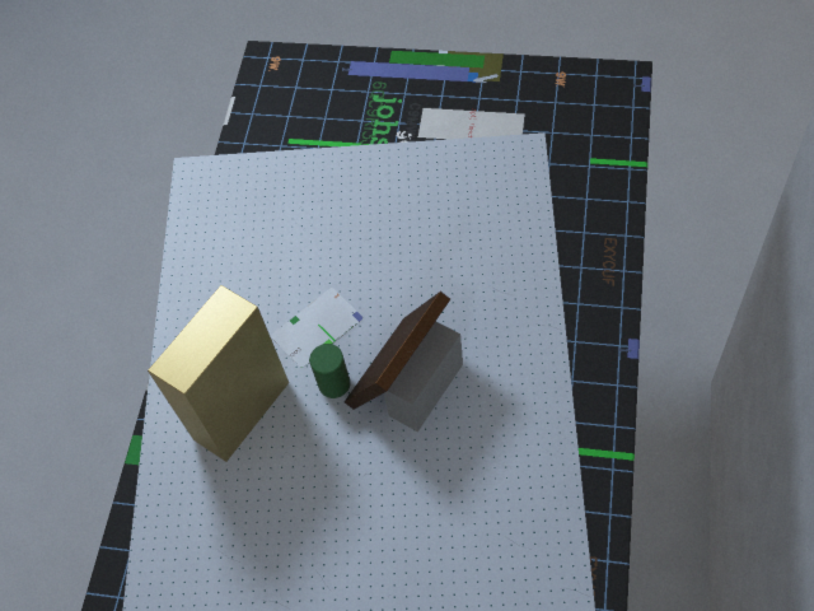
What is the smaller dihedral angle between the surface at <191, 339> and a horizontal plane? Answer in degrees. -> 0
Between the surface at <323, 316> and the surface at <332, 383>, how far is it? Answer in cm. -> 10
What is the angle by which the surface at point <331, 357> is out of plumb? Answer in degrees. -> 90
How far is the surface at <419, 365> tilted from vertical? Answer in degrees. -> 90
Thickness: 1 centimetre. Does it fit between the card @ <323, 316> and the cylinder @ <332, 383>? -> yes
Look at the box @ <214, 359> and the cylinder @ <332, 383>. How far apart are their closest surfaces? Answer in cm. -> 3
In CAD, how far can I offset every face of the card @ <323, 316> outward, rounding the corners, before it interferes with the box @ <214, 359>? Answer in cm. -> 2
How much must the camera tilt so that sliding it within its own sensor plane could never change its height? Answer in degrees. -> 30
